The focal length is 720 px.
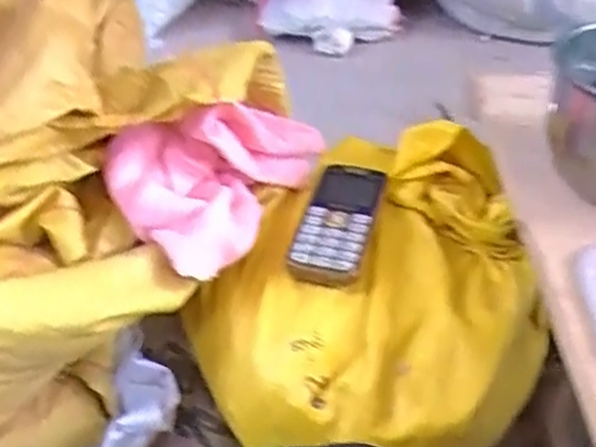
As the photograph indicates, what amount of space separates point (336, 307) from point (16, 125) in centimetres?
24.9

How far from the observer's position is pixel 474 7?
1.776m

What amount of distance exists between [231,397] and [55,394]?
0.162 meters

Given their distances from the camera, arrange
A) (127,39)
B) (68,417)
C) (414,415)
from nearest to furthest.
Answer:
(414,415) → (68,417) → (127,39)

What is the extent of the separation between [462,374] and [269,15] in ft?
4.760

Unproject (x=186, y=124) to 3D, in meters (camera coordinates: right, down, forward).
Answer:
(-0.086, -0.077, 0.557)

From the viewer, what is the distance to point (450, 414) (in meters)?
0.473

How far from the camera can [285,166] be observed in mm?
599

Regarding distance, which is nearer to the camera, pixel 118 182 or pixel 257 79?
pixel 118 182

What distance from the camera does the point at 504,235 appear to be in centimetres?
57.1

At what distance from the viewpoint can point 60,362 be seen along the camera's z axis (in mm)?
514

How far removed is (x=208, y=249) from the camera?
1.668 feet

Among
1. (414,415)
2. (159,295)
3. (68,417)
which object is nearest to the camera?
(414,415)

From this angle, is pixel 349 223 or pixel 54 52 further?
pixel 349 223

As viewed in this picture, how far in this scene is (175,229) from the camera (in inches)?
20.39

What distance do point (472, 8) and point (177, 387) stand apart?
4.931ft

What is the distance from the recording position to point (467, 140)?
59.9 cm

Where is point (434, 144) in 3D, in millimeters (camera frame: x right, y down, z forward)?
(118, -68, 618)

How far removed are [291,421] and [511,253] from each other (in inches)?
9.26

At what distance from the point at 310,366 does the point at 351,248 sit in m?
0.096

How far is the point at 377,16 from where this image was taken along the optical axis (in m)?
1.726

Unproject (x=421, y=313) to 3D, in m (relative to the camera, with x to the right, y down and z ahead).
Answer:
(0.089, 0.065, 0.513)

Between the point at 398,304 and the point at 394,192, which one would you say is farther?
the point at 394,192
